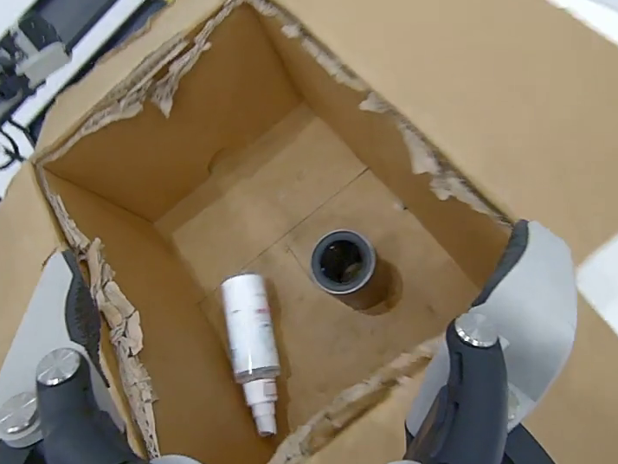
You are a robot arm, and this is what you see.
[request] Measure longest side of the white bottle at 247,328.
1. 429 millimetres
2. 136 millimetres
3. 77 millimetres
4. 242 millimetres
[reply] 2. 136 millimetres
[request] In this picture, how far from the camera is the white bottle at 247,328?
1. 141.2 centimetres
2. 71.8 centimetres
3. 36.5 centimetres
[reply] 3. 36.5 centimetres
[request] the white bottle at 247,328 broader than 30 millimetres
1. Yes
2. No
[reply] 1. Yes
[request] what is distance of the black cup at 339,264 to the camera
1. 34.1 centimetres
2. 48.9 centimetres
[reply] 1. 34.1 centimetres
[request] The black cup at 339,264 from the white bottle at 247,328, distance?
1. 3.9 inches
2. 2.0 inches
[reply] 1. 3.9 inches
